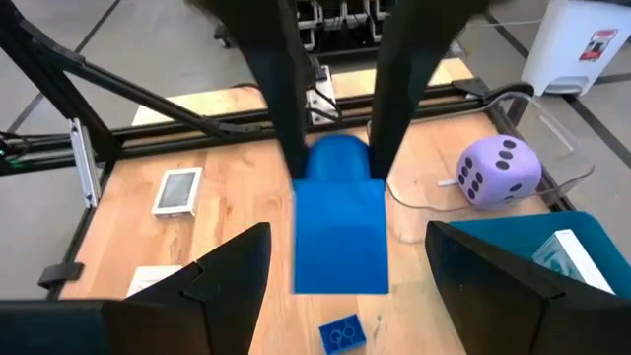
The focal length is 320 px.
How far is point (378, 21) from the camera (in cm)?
202.4
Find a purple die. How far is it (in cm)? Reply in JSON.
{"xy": [498, 170], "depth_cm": 41.4}
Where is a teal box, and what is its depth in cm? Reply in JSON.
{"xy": [562, 256], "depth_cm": 36.0}
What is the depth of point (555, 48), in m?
1.657
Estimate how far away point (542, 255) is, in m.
0.394
